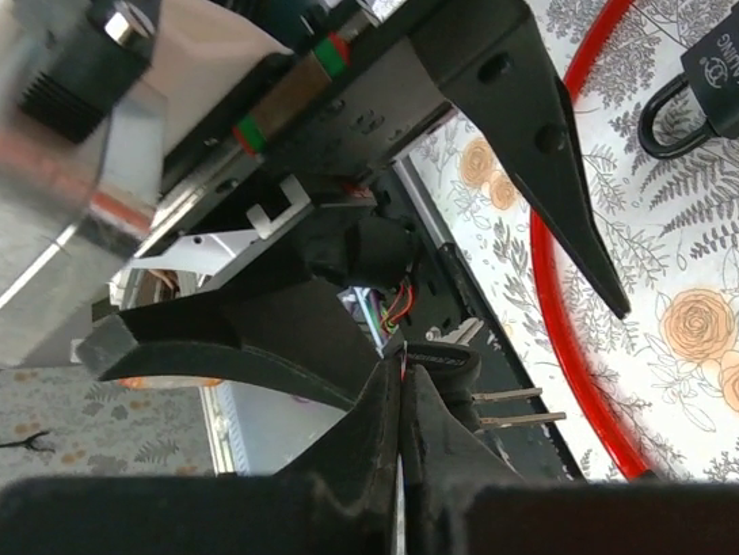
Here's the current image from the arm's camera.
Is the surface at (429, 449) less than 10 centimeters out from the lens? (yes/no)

Yes

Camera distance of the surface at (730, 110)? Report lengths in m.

0.276 meters, roughly.

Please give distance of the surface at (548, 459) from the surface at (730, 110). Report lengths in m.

Roughly 0.232 meters in a straight line.

